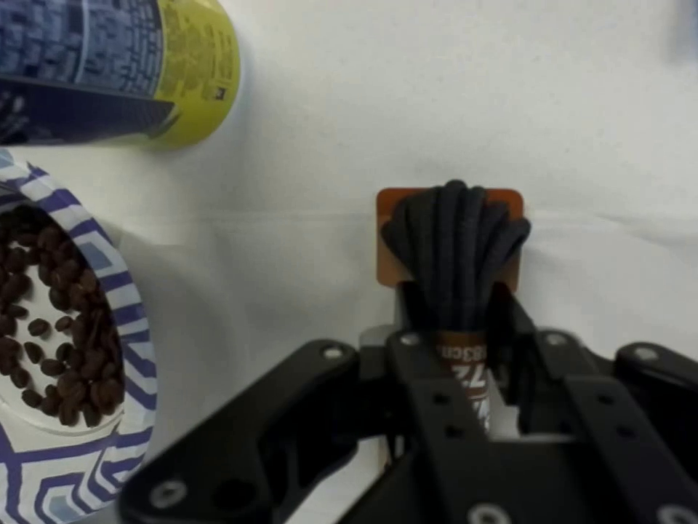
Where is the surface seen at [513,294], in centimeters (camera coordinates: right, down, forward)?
(4.9, 1.0, 15.8)

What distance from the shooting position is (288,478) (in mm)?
102

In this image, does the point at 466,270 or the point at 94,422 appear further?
the point at 94,422

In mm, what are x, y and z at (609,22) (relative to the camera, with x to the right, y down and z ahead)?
(75, -69, 152)

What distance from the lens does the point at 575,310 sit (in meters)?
0.17

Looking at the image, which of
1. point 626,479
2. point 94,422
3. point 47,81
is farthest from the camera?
point 94,422

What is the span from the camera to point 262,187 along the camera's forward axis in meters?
0.19

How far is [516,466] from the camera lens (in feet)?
0.28

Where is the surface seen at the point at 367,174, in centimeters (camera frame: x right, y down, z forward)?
(0.6, -3.0, 18.1)

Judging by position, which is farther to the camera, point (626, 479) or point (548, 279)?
point (548, 279)

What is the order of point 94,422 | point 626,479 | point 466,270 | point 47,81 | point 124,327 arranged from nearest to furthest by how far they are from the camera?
point 626,479
point 47,81
point 466,270
point 124,327
point 94,422

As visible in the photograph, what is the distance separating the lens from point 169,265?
0.21 meters

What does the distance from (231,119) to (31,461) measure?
168 mm

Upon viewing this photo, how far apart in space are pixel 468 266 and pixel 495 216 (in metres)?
0.02

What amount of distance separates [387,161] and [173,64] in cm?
7.2

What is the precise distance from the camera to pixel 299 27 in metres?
0.18

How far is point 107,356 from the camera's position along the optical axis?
0.22 metres

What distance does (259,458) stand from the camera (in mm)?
90

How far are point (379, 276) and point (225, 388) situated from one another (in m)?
0.08

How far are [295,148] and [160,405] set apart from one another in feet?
0.41

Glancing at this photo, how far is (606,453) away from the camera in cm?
8.2

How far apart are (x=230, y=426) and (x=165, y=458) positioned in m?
0.01

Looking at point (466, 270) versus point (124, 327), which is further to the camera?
point (124, 327)
